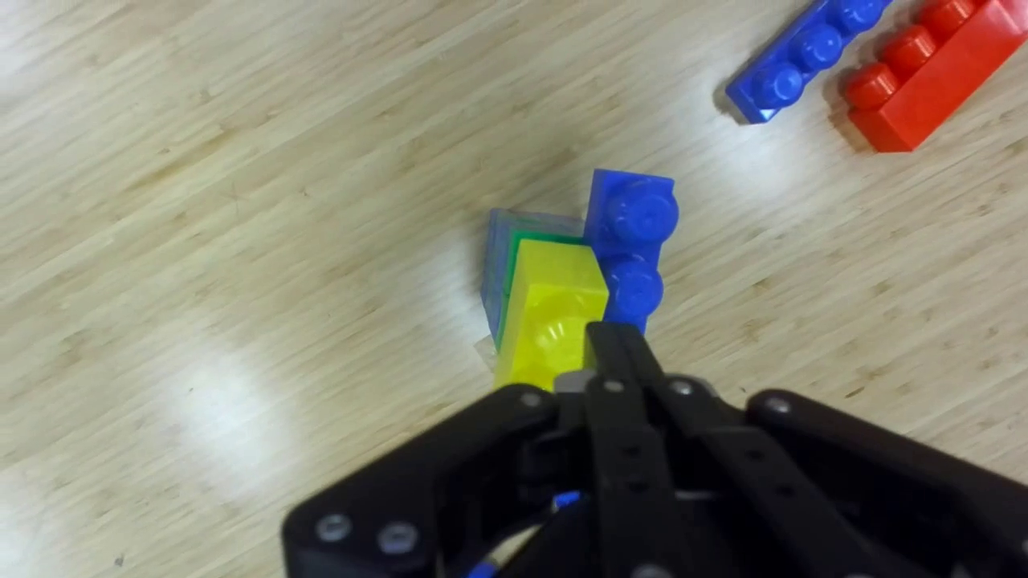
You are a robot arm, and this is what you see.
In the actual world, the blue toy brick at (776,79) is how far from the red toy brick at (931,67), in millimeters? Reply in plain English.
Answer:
Best guess: 105 mm.
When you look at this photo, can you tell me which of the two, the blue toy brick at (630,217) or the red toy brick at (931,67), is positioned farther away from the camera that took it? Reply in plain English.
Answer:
Probably the red toy brick.
